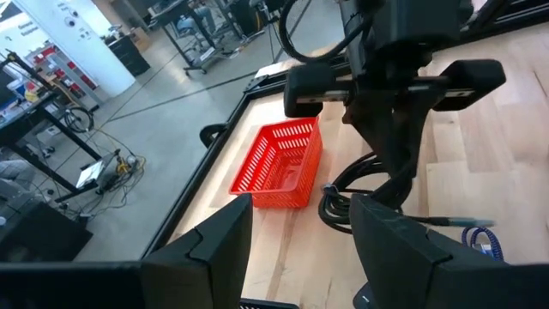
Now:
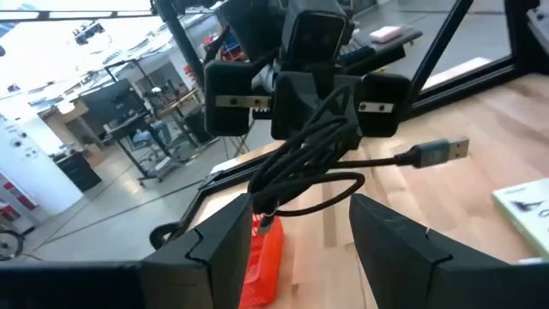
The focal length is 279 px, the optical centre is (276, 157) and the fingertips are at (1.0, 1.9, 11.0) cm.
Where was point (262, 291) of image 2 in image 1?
[298, 198]
